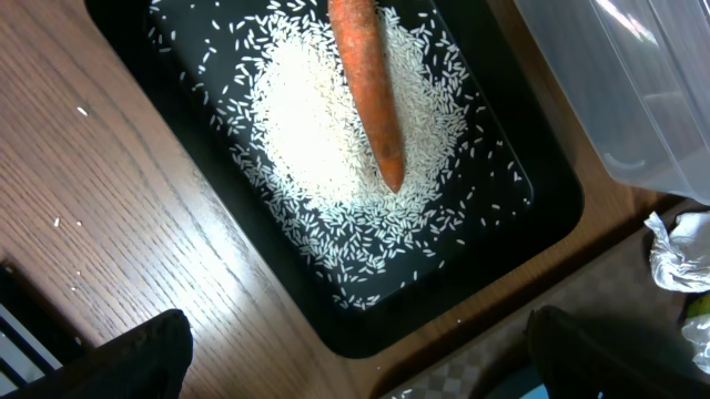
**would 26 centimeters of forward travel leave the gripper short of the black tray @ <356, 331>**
No

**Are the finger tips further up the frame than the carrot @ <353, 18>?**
No

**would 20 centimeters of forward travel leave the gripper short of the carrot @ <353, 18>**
No

